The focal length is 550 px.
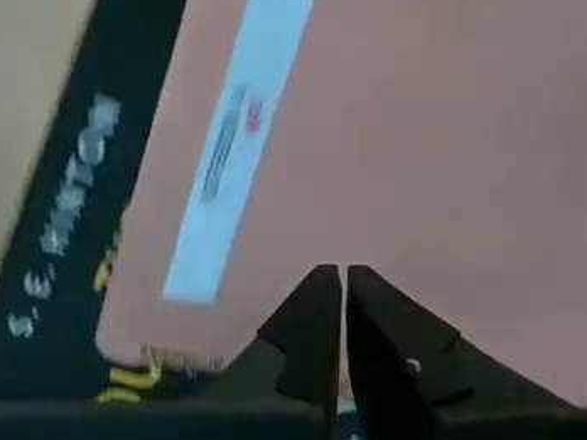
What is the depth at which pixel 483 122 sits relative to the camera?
0.12 meters

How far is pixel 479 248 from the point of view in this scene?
140 millimetres

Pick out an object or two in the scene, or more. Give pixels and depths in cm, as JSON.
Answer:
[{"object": "black book", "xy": [70, 240], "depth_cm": 12.4}, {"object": "salmon-pink cover", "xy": [473, 137], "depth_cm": 12.5}]

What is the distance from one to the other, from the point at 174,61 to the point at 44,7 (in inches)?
1.42

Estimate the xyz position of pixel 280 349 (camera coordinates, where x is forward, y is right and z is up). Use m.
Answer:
(0.070, -0.002, -0.016)

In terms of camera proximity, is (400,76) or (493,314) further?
(493,314)

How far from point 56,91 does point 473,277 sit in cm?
11.3

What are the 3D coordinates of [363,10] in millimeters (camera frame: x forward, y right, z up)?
(107, 14, 42)

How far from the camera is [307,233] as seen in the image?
12.6 cm

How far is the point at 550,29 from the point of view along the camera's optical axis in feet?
0.39

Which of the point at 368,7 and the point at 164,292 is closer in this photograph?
the point at 368,7

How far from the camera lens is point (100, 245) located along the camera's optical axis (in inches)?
4.93

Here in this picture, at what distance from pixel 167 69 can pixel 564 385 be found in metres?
0.15

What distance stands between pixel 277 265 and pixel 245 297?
11 mm

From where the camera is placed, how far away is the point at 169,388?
5.72 inches

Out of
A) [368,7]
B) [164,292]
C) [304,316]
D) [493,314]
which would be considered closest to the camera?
[304,316]

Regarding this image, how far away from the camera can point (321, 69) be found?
10.9cm

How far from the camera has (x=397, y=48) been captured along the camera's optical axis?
4.38 inches
